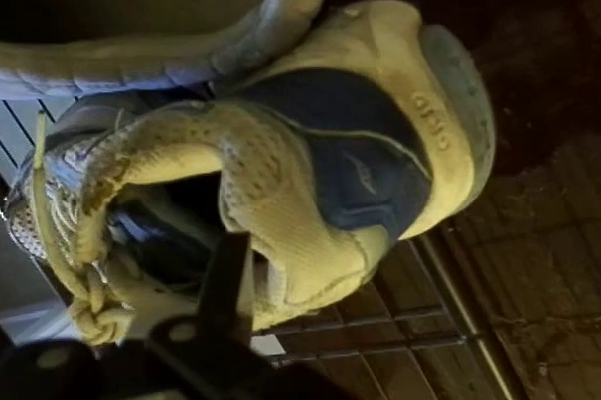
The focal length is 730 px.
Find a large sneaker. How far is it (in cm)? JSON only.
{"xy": [338, 153], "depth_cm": 20.3}
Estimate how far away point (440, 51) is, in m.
0.233
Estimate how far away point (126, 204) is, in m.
0.264
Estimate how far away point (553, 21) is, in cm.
37.7
